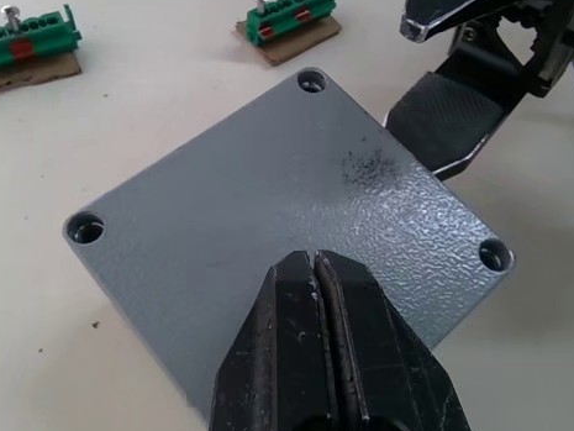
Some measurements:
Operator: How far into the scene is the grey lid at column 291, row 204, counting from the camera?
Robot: The depth is 0.113 metres.
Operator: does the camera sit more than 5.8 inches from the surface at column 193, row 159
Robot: No.
